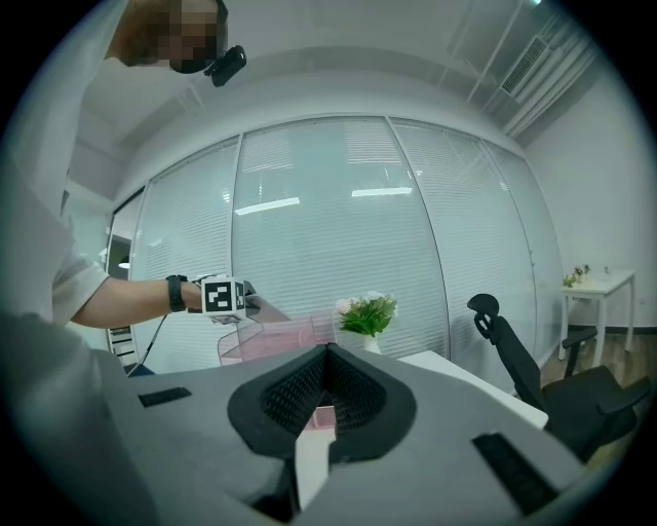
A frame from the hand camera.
Between pixel [314, 182] and pixel [320, 328], the one that lies farther from the camera is pixel [314, 182].
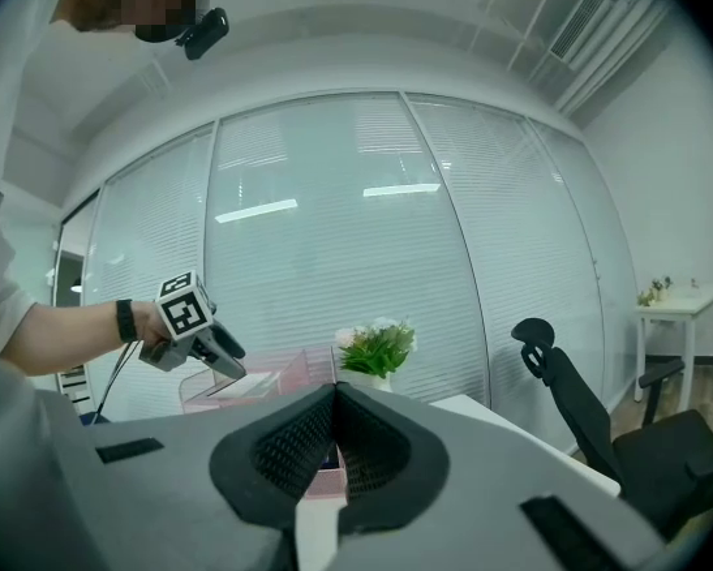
Between pixel [432, 183] and pixel [422, 376], the one that lies farther from the camera is pixel [432, 183].
